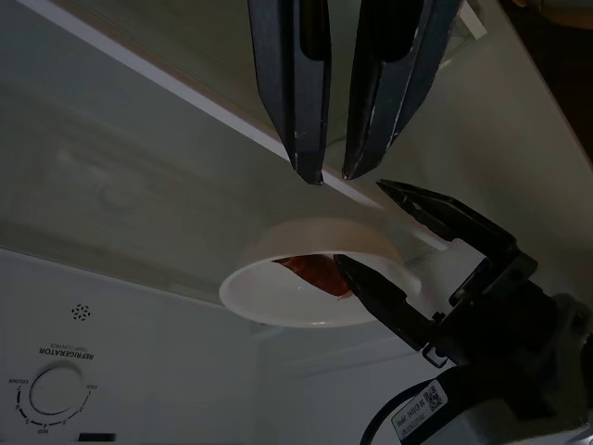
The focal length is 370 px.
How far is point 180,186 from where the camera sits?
46.9 centimetres

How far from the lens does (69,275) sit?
0.341 m

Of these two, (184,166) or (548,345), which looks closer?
(548,345)

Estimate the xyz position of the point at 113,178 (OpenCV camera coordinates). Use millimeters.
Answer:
(-208, -57, 416)

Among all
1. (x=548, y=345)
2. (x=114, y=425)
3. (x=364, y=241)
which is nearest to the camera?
(x=548, y=345)

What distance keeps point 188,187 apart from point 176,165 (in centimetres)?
3.2

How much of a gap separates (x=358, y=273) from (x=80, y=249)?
28.0cm

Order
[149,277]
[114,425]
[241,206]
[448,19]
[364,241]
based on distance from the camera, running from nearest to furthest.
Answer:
[448,19]
[364,241]
[114,425]
[149,277]
[241,206]

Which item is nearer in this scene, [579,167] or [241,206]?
[579,167]

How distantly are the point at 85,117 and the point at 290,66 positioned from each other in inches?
16.69

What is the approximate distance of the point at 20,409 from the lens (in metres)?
0.281

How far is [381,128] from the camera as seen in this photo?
0.265 feet

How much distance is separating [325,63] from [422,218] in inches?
7.00

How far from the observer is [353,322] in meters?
0.315

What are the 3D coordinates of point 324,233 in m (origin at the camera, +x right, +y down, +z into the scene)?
(0.017, 0.003, 0.221)

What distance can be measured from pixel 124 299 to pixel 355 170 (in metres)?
0.341

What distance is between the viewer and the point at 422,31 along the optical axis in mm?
64

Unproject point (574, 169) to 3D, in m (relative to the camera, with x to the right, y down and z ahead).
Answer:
(0.196, -0.042, 0.258)

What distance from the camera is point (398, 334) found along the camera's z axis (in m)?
0.215

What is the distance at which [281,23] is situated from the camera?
2.42 inches

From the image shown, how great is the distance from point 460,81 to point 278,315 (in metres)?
0.294

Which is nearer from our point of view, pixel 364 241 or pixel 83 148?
pixel 364 241

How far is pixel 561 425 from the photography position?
118mm
